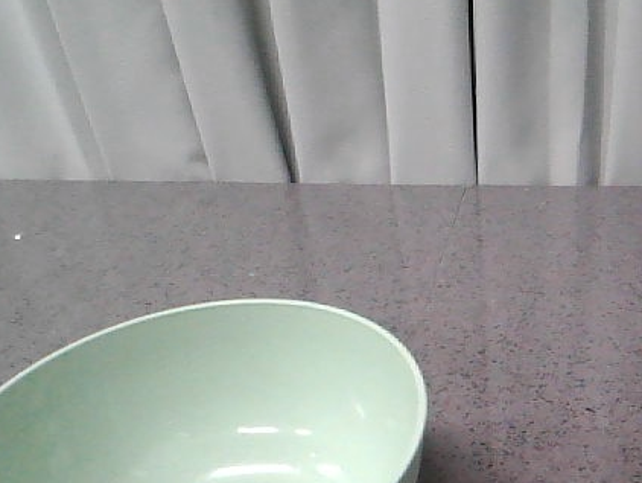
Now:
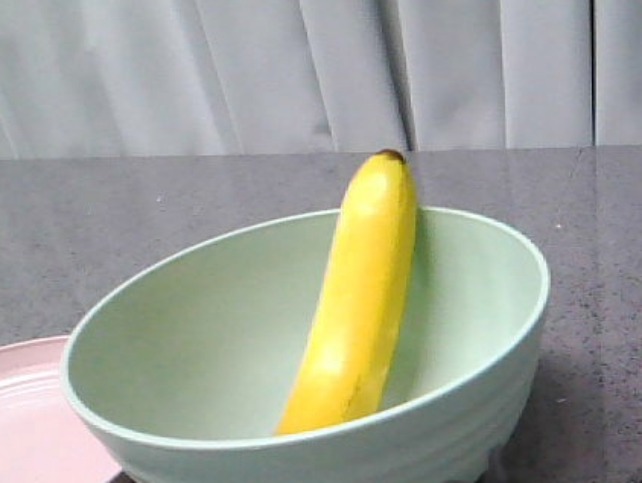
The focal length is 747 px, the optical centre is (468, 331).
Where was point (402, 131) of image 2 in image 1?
[283, 162]
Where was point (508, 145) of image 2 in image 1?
[393, 180]
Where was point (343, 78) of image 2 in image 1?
[219, 108]
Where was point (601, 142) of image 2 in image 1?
[484, 181]
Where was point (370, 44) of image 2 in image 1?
[248, 76]
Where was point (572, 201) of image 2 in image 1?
[455, 251]
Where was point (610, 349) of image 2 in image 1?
[489, 426]
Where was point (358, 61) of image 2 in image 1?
[235, 92]
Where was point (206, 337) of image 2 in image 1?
[73, 444]
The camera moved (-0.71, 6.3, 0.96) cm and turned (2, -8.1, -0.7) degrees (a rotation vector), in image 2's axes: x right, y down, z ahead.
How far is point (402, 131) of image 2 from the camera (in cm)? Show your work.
Match in image 1: (283, 162)
Lens distortion: small
With the camera's turn undone = (283, 162) rotated by (-2, 8.1, 0.7) degrees = (395, 191)
Shift in y = 191 - 131 = 60 px
Pixels from centre = 191 - 331 = -140 px
Depth = (focal length · move down - pixels from centre · move ahead) / shift = (747 · 6.3 - (-140) · 0.96) / 60 = (4706.1 - (-134.4)) / 60 = 4840.5 / 60 = 80.7 cm
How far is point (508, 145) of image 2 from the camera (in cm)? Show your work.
Match in image 1: (393, 180)
Lens distortion: small
With the camera's turn undone = (393, 180) rotated by (-2, 8.1, 0.7) degrees = (501, 207)
Shift in y = 207 - 145 = 62 px
Pixels from centre = 207 - 331 = -124 px
Depth = (focal length · move down - pixels from centre · move ahead) / shift = (747 · 6.3 - (-124) · 0.96) / 62 = (4706.1 - (-119.04)) / 62 = 4825.14 / 62 = 77.8 cm
